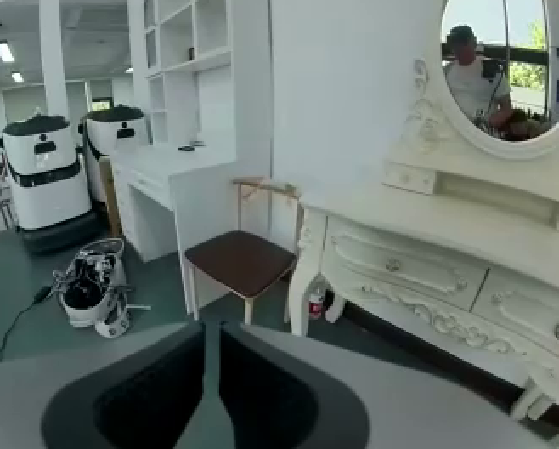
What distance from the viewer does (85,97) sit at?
291.8 cm

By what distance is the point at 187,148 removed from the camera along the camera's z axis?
1.53 metres

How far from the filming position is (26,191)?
147.1cm

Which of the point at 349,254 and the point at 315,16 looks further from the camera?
the point at 315,16

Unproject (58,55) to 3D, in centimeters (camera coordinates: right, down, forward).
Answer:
(-234.3, -189.6, 181.2)

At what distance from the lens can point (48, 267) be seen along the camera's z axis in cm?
152.8

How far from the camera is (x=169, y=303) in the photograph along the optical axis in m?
1.40

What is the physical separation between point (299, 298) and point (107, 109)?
8.030ft

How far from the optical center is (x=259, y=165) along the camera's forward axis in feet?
4.52

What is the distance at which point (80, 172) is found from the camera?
1.83 meters

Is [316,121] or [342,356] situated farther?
[316,121]

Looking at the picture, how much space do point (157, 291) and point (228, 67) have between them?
153.6 cm

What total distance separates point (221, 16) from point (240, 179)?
98.2 centimetres

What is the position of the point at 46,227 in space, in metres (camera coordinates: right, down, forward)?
(-2.022, 0.057, 1.683)

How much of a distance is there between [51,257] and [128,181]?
3.767 feet

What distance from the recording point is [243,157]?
1.28 meters

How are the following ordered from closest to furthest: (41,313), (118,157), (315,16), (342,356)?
(342,356) < (315,16) < (41,313) < (118,157)

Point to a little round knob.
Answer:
(558,330)
